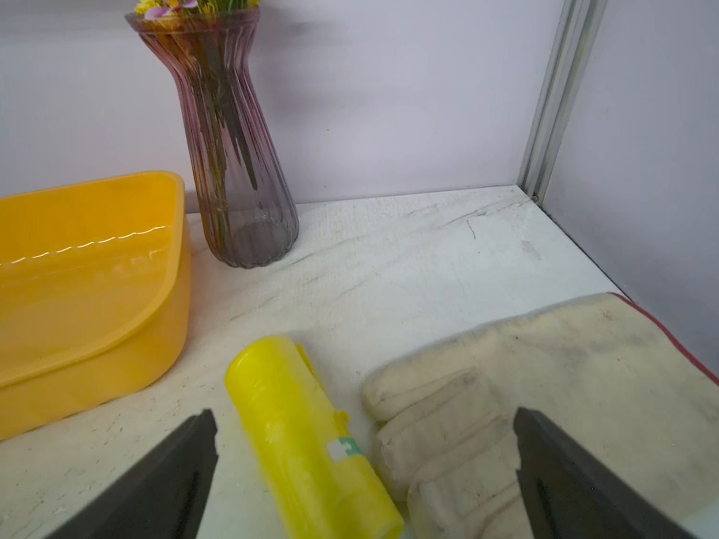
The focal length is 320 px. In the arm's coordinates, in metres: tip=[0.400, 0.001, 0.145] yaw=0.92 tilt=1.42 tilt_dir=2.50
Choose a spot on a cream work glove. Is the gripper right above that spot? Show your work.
Cream work glove: at (552, 388)
Where the gripper would land: (369, 533)
Error right in the picture ≈ 0.130 m
Error up in the picture ≈ 0.087 m
Picture right, in the arm's axes = (cos(yaw), sin(yaw)) = (cos(0.92), sin(0.92)) = (0.606, 0.796)
Picture up, in the arm's axes = (-sin(yaw), cos(yaw)) = (-0.796, 0.606)
Move = error right × picture right + error up × picture up = 0.130 × (0.606, 0.796) + 0.087 × (-0.796, 0.606) = (0.010, 0.156) m
Target = tip + move = (0.400, 0.001) + (0.010, 0.156) = (0.410, 0.157) m
Distance to move = √(0.010² + 0.156²) = 0.156 m
Lined up (within 0.02 m)? 0.156 ≥ 0.02, so no
